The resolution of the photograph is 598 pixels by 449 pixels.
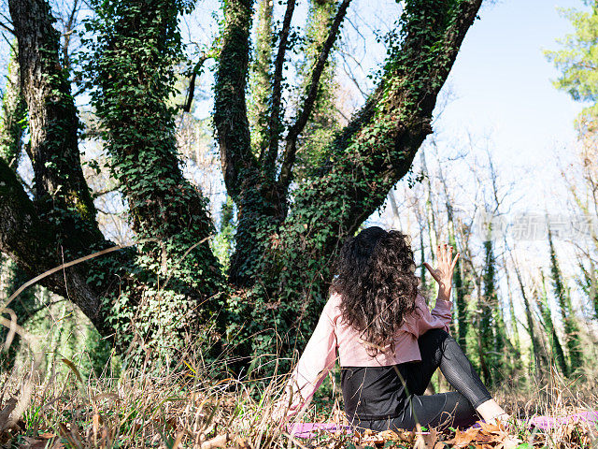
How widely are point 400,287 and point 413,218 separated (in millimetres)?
20286

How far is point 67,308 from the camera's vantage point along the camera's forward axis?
16.5 meters

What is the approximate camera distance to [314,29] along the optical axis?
12.9 metres

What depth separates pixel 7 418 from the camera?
6.59ft

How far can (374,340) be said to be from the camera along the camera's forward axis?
277cm

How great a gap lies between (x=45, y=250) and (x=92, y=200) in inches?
45.8

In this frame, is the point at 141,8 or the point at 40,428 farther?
the point at 141,8

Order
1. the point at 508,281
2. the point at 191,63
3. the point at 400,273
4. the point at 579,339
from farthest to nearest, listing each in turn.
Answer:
the point at 508,281 > the point at 579,339 > the point at 191,63 > the point at 400,273

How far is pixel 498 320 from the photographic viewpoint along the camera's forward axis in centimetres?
1667

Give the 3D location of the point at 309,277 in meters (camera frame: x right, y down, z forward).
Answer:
(0.15, 0.72, 6.31)

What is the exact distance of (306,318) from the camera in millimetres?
6221

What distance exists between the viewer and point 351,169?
669cm

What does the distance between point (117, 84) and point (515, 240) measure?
18.0 m

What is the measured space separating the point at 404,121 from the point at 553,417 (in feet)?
16.7

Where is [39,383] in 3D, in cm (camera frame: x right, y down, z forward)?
(-146, 90, 265)

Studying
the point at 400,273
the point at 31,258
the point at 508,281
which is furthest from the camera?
the point at 508,281

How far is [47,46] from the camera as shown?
22.2 feet

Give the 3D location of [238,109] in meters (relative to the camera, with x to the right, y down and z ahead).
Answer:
(-1.13, -2.15, 8.72)

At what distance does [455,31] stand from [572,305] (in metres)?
16.4

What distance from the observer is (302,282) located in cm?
630

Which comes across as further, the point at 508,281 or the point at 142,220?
the point at 508,281

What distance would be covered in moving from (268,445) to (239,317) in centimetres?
442

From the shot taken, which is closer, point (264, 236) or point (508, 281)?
point (264, 236)
